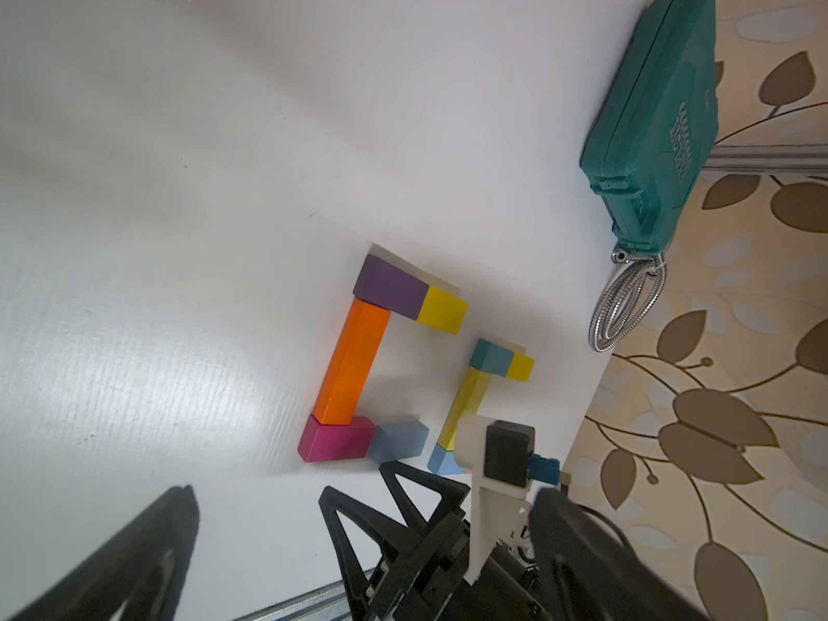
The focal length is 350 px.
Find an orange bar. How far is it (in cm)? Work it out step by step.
Pixel: (363, 330)
Endpoints: (328, 424), (373, 305)
Span in pixels = √((373 − 328)² + (424 − 305)²) = 127 px
Actual span ≈ 8.8 cm
Distance from the camera = focal length × actual span / span in pixels = 350 × 8.8 / 127 = 24.3 cm
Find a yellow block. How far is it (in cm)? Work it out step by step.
Pixel: (470, 393)
Endpoints: (446, 449), (480, 371)
Span in pixels = √((480 − 446)² + (449 − 371)²) = 85 px
Actual span ≈ 8.6 cm
Distance from the camera = focal length × actual span / span in pixels = 350 × 8.6 / 85 = 35.4 cm
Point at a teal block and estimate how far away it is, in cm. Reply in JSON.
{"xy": [491, 358], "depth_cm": 37.0}
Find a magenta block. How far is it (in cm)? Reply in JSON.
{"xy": [329, 443], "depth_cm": 26.0}
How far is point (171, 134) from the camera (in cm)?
16.0
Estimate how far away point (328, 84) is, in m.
0.20
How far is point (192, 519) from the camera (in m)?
0.10
